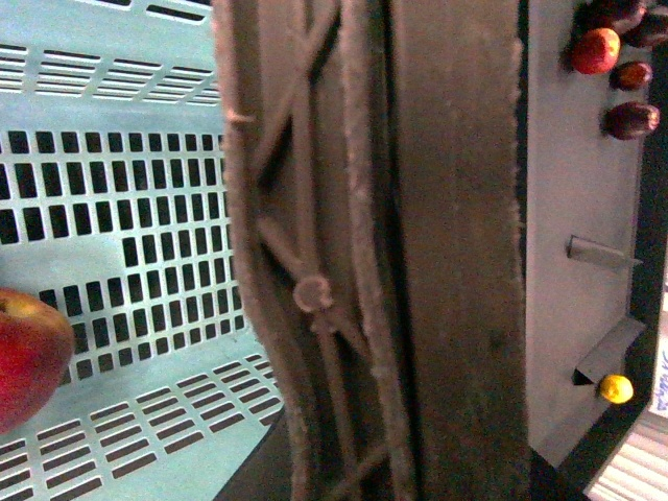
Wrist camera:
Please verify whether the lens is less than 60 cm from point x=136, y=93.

Yes.

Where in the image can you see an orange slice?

This photo doesn't show any orange slice.

